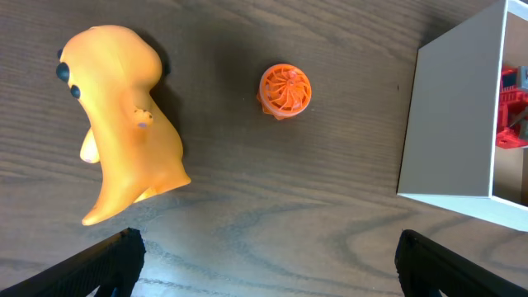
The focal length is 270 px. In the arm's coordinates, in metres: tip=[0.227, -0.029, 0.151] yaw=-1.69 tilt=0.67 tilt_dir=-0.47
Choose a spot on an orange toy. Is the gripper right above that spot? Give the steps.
Orange toy: pixel (109, 68)
Where the gripper would land: (219, 212)
Gap right in the image ≈ -0.087 m
Gap up in the image ≈ 0.103 m
Image right, in the arm's axes = (cos(yaw), sin(yaw)) = (cos(-1.69), sin(-1.69)) = (-0.119, -0.993)
Image up, in the arm's axes = (-sin(yaw), cos(yaw)) = (0.993, -0.119)
Move = gap right * image right + gap up * image up = -0.087 * (-0.119, -0.993) + 0.103 * (0.993, -0.119) = (0.113, 0.074) m
Target = tip + move = (0.227, -0.029) + (0.113, 0.074) = (0.340, 0.045) m
Distance to move = sqrt(0.113^2 + 0.074^2) = 0.135 m
Lined up (within 0.02 m)? 0.135 >= 0.02, so no
